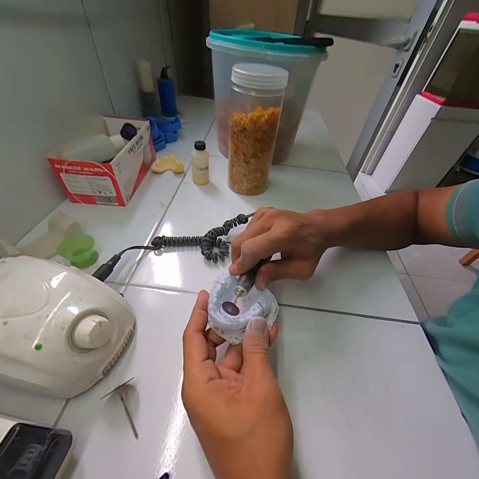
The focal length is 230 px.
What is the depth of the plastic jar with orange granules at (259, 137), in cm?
43.6
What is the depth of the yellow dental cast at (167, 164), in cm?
51.9
